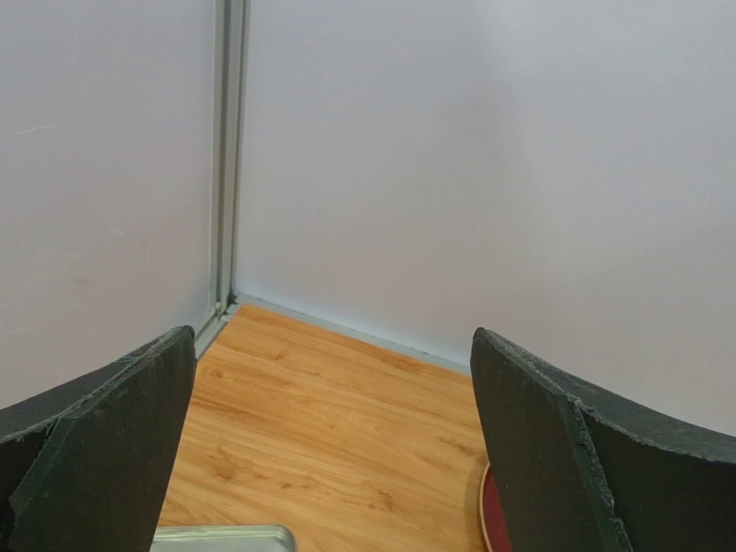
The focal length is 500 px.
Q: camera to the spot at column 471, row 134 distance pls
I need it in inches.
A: 23.8 in from the camera.
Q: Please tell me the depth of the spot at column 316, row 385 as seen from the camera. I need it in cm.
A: Its depth is about 67.0 cm.
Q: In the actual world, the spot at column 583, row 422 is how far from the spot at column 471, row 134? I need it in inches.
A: They're about 22.1 in apart.
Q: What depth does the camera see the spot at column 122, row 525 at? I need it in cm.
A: Approximately 9.5 cm.
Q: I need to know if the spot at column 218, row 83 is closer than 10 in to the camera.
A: No.
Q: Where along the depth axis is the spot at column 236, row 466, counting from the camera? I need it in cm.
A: The camera is 55.0 cm from the spot at column 236, row 466.
